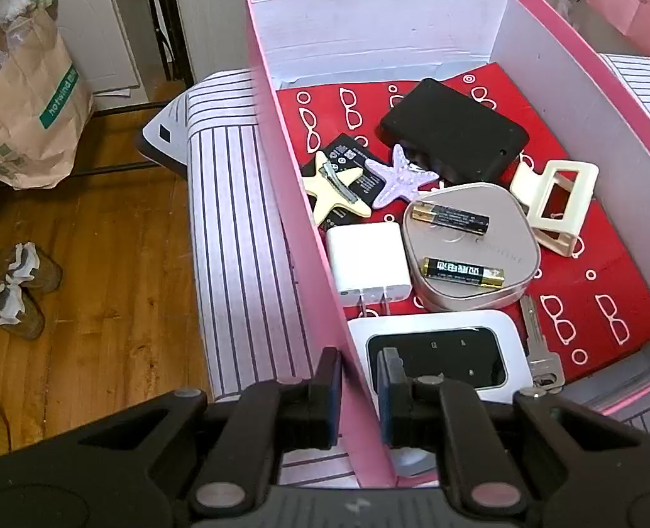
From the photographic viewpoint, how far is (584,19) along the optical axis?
3.228 ft

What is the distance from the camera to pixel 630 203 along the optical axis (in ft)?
0.80

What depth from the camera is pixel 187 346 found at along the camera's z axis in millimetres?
938

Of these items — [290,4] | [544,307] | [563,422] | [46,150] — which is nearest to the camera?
[563,422]

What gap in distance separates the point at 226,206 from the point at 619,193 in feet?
0.84

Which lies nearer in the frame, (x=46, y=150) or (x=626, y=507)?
(x=626, y=507)

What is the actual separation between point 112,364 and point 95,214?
1.347ft

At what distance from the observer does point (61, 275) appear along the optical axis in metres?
1.02

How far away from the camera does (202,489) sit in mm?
59

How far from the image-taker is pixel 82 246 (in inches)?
41.80

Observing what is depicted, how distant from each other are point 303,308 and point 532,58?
9.71 inches

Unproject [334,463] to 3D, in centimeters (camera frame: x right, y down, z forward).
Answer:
(0.4, 10.2, 22.6)

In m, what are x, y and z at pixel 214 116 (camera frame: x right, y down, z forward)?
(-0.087, -0.114, 0.347)

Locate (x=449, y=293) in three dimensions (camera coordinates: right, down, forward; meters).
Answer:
(0.065, 0.015, 0.239)

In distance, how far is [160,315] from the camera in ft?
3.19

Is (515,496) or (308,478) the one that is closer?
(515,496)

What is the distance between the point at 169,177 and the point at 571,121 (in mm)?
1051

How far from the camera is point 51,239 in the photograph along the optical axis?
1071 millimetres

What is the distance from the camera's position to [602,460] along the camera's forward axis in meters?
0.06

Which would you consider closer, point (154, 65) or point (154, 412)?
point (154, 412)

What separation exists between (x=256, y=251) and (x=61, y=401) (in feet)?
2.78

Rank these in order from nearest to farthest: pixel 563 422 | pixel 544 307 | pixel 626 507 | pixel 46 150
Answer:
pixel 626 507 → pixel 563 422 → pixel 544 307 → pixel 46 150

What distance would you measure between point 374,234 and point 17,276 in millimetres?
1036
